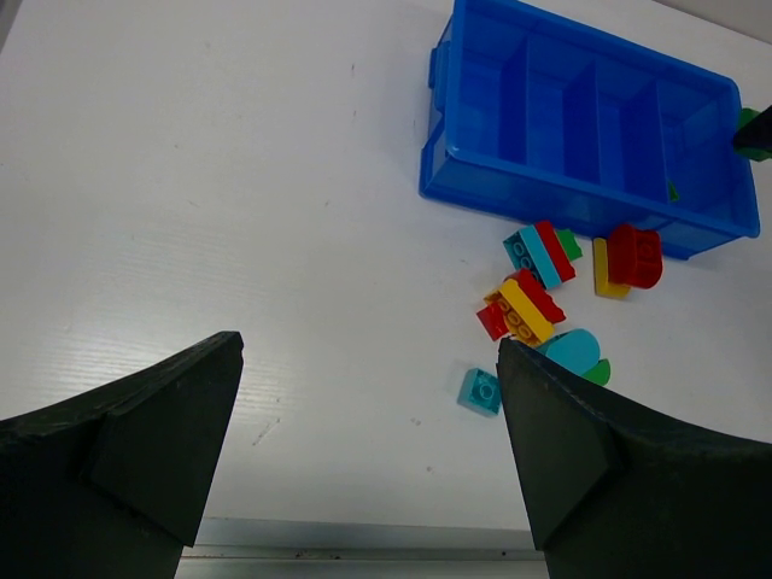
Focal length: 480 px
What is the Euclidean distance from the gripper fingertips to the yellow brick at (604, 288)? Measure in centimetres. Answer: The fingertips are 41.4 centimetres from the yellow brick at (604, 288).
